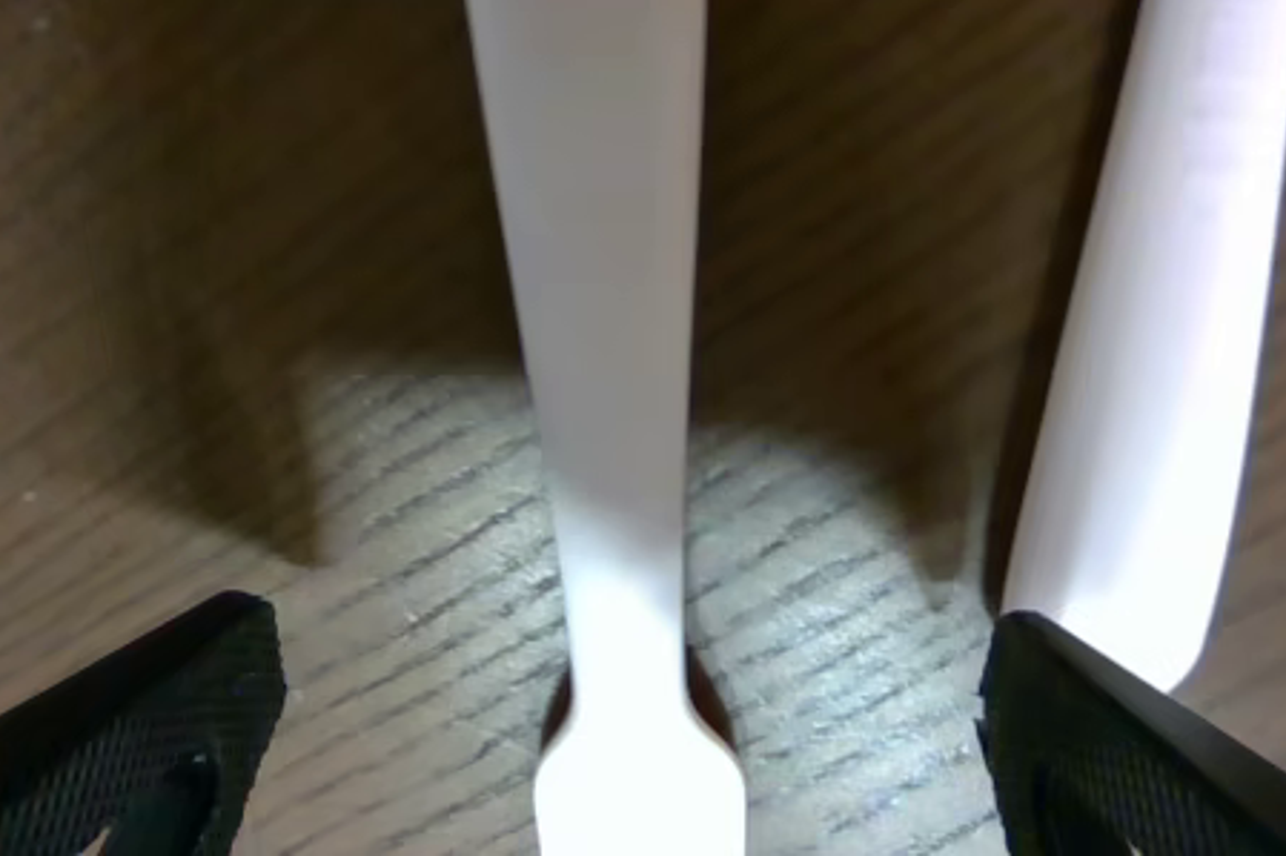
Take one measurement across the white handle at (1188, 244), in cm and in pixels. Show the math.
Physical size ≈ 1.8 cm
Opposite edges: (1091, 224), (1271, 262)
Apparent size = √((1271 − 1091)² + (262 − 224)²) = 184 px
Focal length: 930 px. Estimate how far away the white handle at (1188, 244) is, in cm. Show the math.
Distance = focal length × physical size / apparent size = 930 × 1.8 / 184 = 9.1 cm
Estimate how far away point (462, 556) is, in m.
0.107
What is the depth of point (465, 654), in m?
0.111
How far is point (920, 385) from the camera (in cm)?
9.9
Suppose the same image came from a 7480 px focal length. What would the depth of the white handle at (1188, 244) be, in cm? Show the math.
Distance = focal length × physical size / apparent size = 7480 × 1.8 / 184 = 73.2 cm
